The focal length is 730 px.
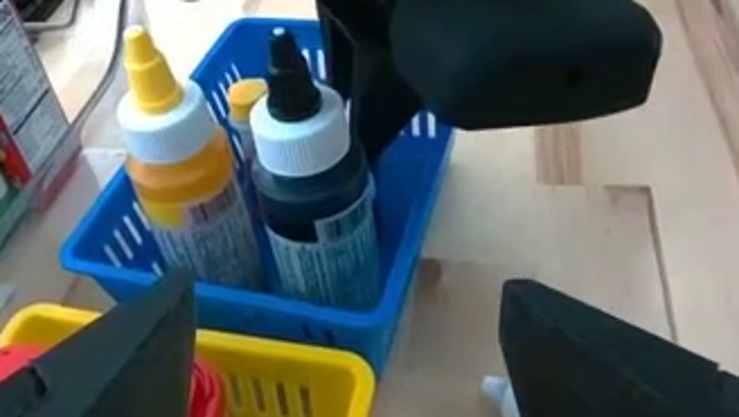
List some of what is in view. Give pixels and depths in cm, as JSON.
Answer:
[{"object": "yellow basket", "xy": [278, 409], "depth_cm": 20.8}, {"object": "yellow bottle", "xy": [176, 183], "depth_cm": 21.8}, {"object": "taller black bottle", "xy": [312, 194], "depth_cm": 20.9}]

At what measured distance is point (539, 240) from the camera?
0.956ft

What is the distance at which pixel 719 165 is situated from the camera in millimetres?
310

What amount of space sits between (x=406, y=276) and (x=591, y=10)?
0.085 metres

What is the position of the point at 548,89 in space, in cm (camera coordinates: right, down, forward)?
(4.3, -2.9, 18.1)

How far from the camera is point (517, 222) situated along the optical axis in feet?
0.981

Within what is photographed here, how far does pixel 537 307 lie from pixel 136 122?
0.149 metres

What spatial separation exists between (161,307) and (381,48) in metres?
0.160

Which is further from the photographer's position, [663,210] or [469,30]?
[663,210]

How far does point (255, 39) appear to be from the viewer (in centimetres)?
32.4

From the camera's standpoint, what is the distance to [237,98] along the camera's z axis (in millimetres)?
267

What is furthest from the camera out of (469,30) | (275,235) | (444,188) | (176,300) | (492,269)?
(444,188)

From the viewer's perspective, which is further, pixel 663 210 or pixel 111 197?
pixel 663 210

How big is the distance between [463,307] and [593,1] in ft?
0.404

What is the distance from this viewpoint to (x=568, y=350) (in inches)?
3.51

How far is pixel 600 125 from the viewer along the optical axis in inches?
13.19

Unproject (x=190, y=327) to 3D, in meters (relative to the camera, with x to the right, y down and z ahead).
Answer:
(-0.026, 0.017, 0.102)

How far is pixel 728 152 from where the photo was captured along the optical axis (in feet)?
1.034
